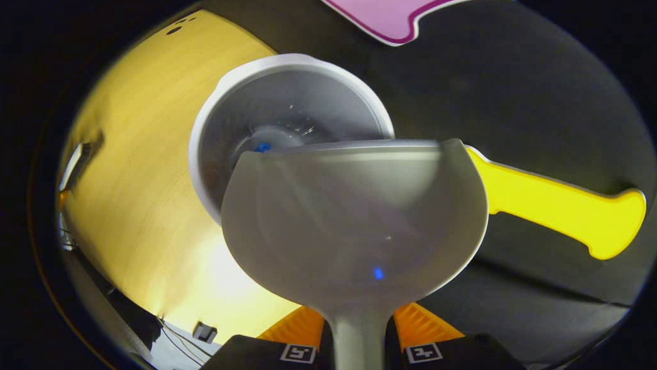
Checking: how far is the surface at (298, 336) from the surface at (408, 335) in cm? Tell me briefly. They're about 5.5 cm apart.
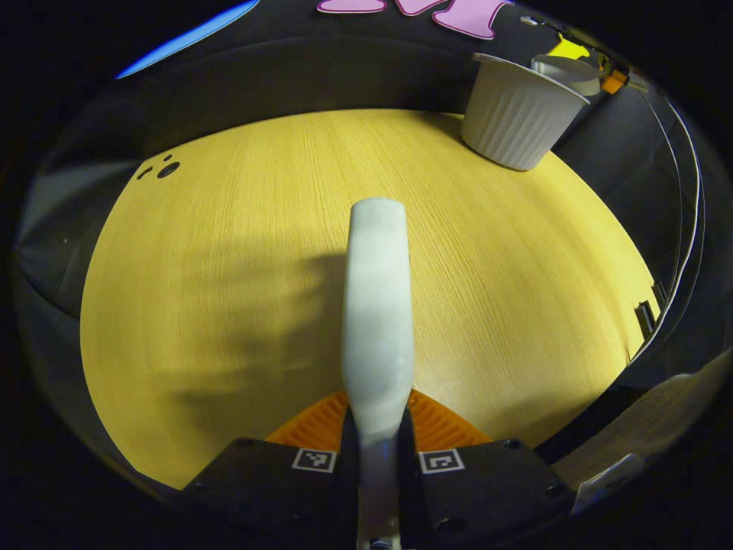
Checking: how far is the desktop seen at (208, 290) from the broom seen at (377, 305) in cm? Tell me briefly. They're about 19.6 cm apart.
